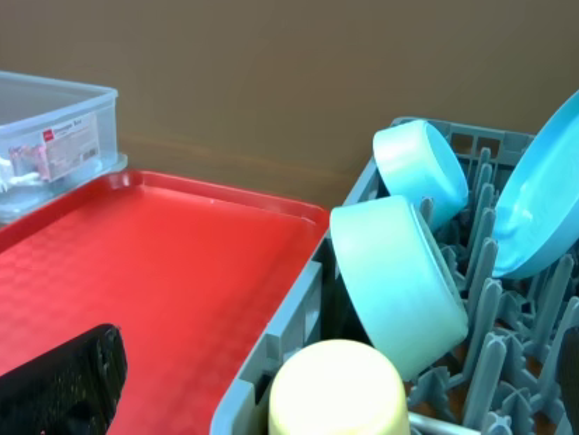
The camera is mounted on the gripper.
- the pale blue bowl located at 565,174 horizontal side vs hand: Right
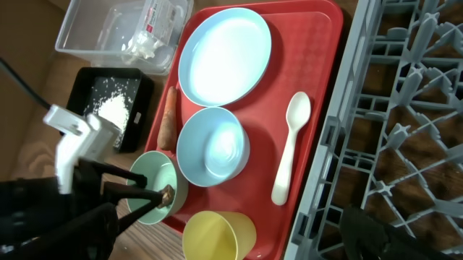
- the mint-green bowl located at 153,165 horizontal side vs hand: Left
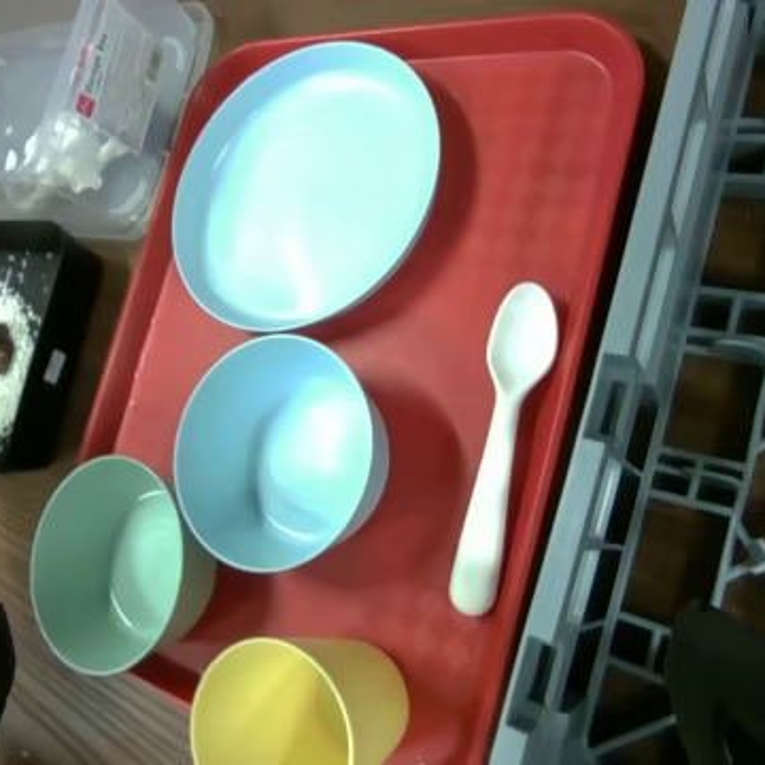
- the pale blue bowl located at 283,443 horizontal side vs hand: Left
